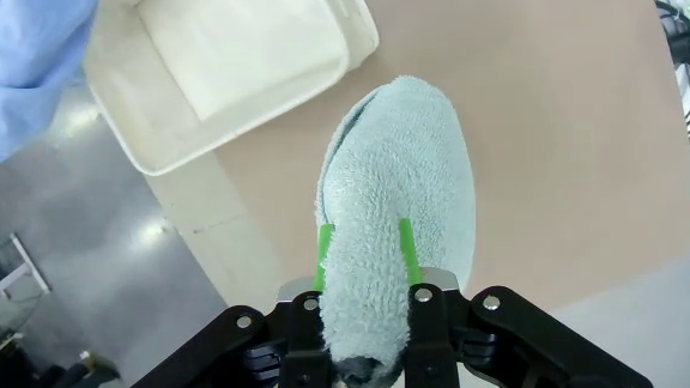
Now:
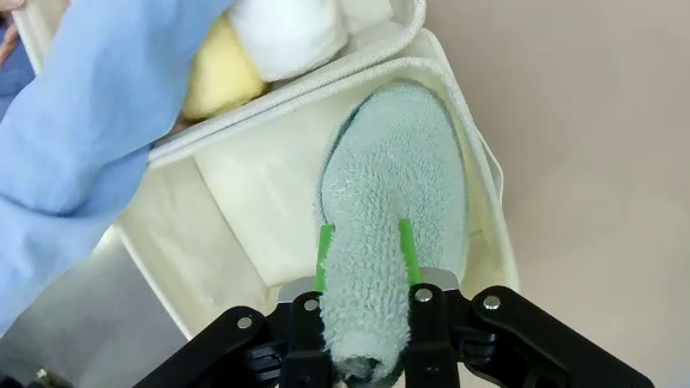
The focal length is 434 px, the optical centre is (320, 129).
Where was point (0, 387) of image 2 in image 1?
[45, 375]
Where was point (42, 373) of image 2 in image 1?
[85, 354]
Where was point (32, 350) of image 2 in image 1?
[75, 333]
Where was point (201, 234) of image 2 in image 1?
[145, 71]
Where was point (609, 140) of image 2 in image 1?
out of view
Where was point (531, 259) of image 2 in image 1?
[427, 73]
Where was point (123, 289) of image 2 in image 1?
[155, 254]
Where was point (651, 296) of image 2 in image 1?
[585, 124]
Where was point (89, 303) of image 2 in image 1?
[124, 273]
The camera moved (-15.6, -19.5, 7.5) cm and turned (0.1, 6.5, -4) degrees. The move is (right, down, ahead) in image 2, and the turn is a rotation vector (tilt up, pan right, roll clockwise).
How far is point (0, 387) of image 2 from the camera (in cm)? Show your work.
In image 1: (45, 375)
Lens distortion: too large to triangulate
Depth by eye ≈ 247.9 cm
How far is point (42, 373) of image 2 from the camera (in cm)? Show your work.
In image 1: (85, 354)
Lens distortion: too large to triangulate
Depth by eye ≈ 234.1 cm
